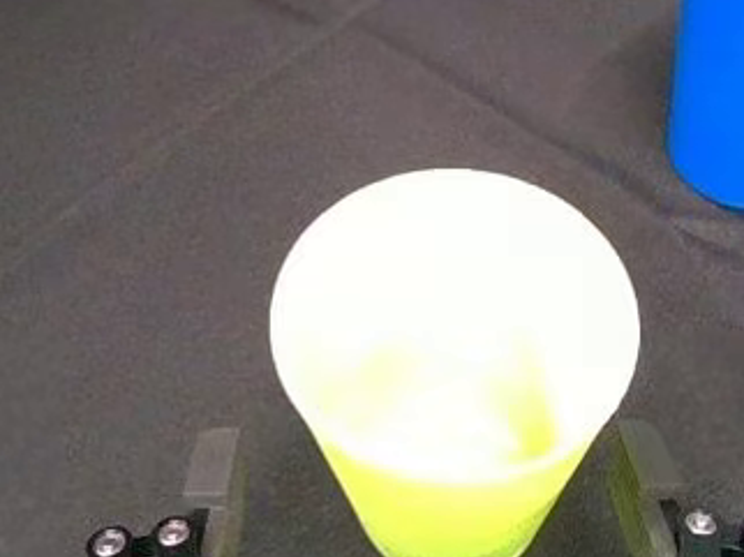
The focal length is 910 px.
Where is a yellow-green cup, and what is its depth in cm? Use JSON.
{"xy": [456, 320], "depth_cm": 20.8}
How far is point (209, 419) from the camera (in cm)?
23.7
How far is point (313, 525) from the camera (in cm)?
21.7
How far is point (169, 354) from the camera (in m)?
0.25
